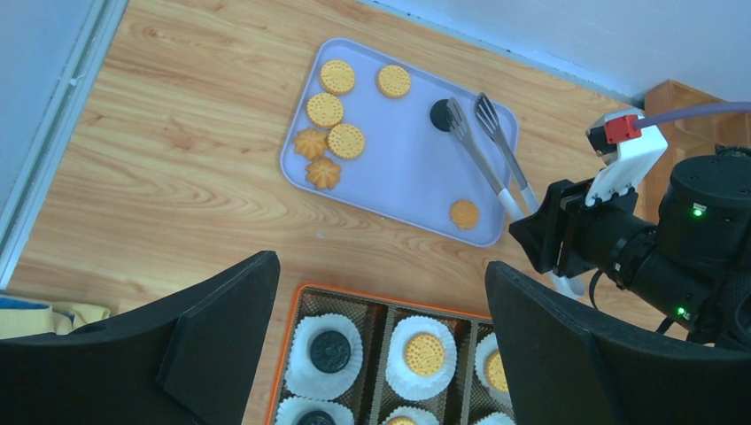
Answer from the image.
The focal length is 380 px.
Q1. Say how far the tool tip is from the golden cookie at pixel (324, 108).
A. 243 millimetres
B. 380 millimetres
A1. B. 380 millimetres

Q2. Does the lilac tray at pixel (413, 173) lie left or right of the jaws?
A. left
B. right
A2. B. right

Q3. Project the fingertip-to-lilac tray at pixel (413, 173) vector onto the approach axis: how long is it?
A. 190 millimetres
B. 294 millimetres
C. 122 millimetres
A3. B. 294 millimetres

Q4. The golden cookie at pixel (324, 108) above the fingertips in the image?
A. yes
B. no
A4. A. yes

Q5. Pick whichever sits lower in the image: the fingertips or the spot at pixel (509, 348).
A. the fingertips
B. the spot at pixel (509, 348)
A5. B. the spot at pixel (509, 348)

